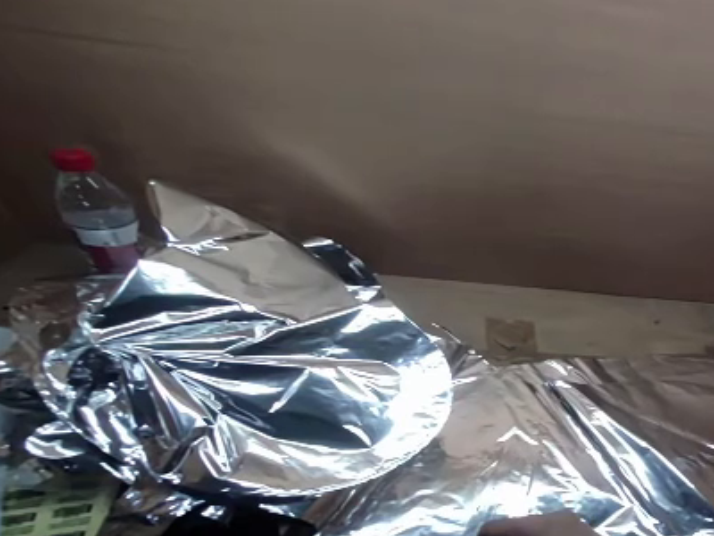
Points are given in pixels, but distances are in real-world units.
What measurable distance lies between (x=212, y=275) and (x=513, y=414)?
31.9 centimetres

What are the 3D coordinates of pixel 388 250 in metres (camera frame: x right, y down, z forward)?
(0.040, -0.028, 0.753)

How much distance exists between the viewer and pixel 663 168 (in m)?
0.64

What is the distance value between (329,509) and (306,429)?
0.269ft

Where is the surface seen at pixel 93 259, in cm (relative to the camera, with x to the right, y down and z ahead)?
(-26.8, 0.0, 75.1)

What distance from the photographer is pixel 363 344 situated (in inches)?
20.12

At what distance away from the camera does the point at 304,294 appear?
0.59 meters

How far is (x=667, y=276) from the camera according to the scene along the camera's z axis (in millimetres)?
708

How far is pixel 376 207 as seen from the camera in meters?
0.72

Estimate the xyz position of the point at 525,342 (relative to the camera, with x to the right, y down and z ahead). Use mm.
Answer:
(187, 106, 633)

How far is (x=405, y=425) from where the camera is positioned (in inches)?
17.29

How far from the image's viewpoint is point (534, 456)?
17.46 inches

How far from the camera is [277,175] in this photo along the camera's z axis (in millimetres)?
720

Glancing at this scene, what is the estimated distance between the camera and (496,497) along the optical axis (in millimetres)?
408

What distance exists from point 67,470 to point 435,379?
0.943 ft
